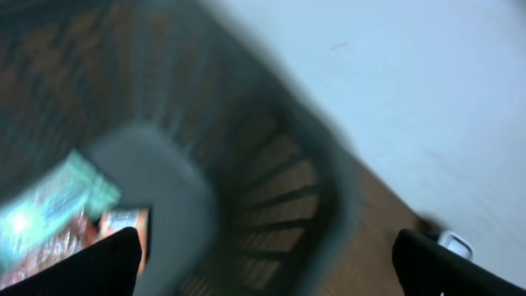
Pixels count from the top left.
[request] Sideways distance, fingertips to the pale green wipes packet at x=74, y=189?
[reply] 24.3 centimeters to the left
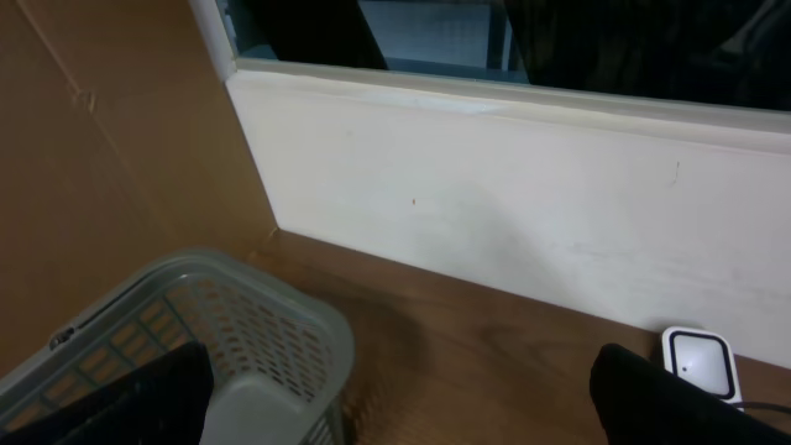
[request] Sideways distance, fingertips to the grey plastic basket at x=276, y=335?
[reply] 15.4 centimeters to the left
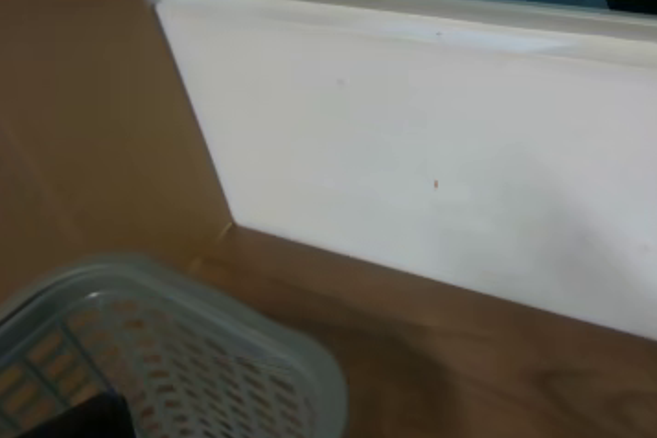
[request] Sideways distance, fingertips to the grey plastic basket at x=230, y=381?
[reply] 15.4 centimeters to the left
